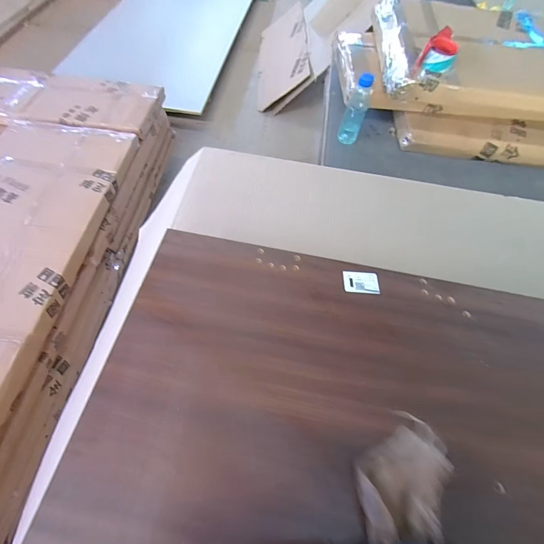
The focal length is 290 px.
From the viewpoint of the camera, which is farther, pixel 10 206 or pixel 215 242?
pixel 10 206

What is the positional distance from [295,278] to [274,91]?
1958 millimetres

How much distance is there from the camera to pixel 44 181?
1120mm

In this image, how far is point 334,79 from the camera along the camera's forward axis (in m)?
1.134

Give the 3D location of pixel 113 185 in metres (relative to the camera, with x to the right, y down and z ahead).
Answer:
(-0.641, -0.343, 1.165)

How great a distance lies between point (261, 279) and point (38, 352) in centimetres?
82.9

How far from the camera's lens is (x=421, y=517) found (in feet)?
1.077

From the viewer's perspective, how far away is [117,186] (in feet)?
3.919

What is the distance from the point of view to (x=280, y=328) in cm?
47.3

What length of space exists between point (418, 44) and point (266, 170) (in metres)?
0.673

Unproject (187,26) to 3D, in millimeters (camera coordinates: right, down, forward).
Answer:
(-585, -1678, 2074)

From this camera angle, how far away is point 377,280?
0.525m

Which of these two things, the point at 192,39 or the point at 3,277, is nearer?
the point at 3,277

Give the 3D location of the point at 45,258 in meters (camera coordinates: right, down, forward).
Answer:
(-0.765, -0.044, 0.950)

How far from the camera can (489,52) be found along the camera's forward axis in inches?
40.79

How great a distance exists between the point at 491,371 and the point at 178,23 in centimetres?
263.8

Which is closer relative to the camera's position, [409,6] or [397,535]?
[397,535]

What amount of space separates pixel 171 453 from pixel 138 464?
41 mm

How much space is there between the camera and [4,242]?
97.5 centimetres

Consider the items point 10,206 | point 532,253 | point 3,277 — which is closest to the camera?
point 3,277

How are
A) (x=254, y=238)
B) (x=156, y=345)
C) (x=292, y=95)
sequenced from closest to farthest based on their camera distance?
(x=156, y=345), (x=254, y=238), (x=292, y=95)

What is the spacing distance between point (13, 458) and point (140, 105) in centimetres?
144.3

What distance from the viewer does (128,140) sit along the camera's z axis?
1.254 metres
